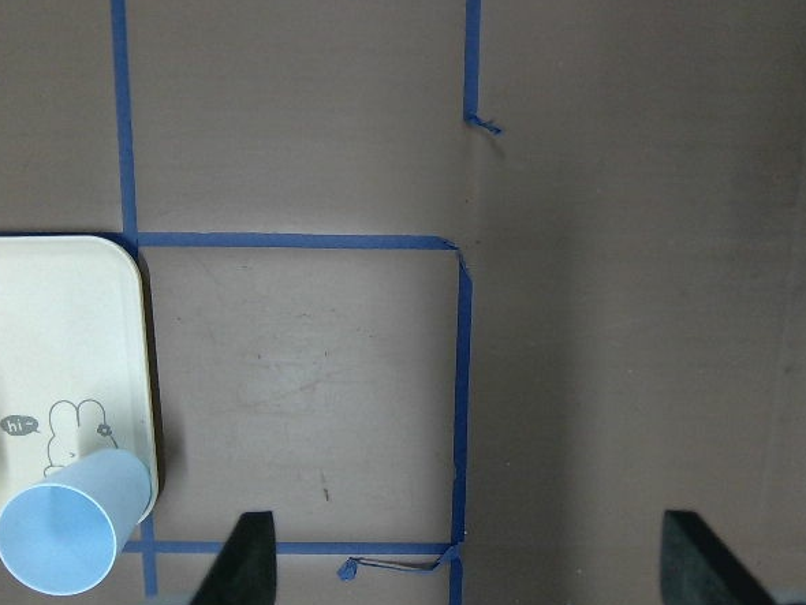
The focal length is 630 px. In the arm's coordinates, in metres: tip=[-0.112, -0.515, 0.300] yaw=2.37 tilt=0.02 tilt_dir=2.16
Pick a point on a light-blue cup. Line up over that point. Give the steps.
Light-blue cup: pixel (62, 531)
Going straight down, the gripper lands at: (436, 325)
Offset right in the image: about -0.268 m
Offset up in the image: about -0.137 m
Image right, in the arm's axes = (cos(yaw), sin(yaw)) = (cos(2.37), sin(2.37)) = (-0.717, 0.697)
Image up, in the arm's axes = (-sin(yaw), cos(yaw)) = (-0.697, -0.717)
Move = offset right * image right + offset up * image up = -0.268 * (-0.717, 0.697) + (-0.137) * (-0.697, -0.717) = (0.288, -0.089) m
Target = tip + move = (-0.112, -0.515) + (0.288, -0.089) = (0.176, -0.604) m
Length of the move = sqrt(0.288^2 + (-0.089)^2) = 0.301 m
Lined up before moving (within 0.02 m)? 0.301 >= 0.02, so no
